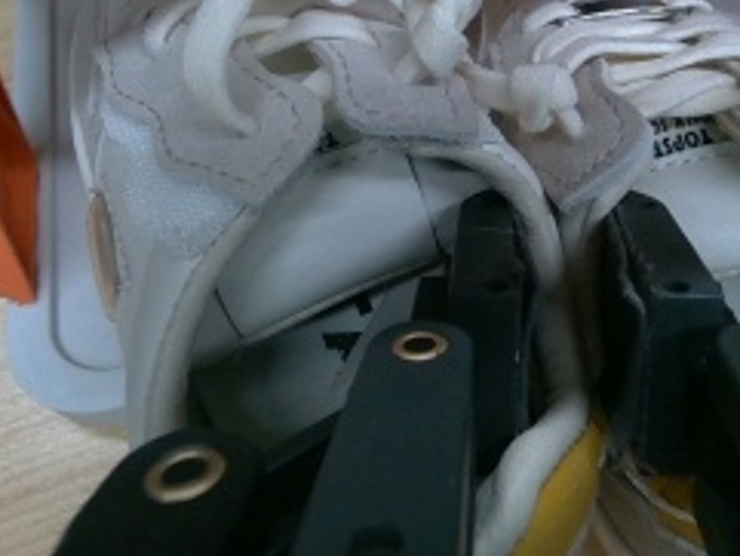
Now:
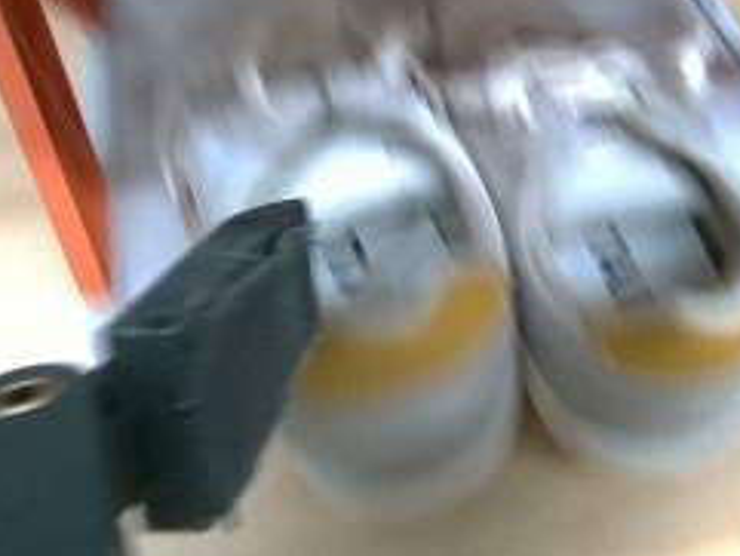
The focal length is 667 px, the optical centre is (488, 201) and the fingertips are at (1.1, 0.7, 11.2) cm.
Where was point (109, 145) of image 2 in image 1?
[43, 112]
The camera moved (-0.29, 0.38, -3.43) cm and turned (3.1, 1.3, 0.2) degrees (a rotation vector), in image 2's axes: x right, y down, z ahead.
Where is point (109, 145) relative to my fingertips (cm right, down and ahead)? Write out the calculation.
Match in image 1: (43, 112)
Lens distortion: small
With the camera's turn undone = (43, 112) rotated by (-3.1, -1.3, -0.2) degrees = (23, 149)
Disparity in x = 23 − 109 = -86 px
Pixels from centre = 23 − 488 = -465 px
Depth = (focal length × move right − pixels from centre × move ahead) / disparity = (667 × (-0.29) − (-465) × (-3.43)) / (-86) = (-193.43 − 1594.95) / (-86) = -1788.38 / (-86) = 20.8 cm
Right of the camera = (x − centre x) × depth / focal length = (109 − 488) × 20.8 / 667 = -11.8 cm
Down from the camera = (y − centre y) × depth / focal length = (145 − 201) × 20.8 / 667 = -1.7 cm
Offset = (right, down, depth) − fingertips = (-11.8, -1.7, 20.8) − (1.1, 0.7, 11.2) = (-12.9, -2.4, 9.6) cm
Between the fingers? no
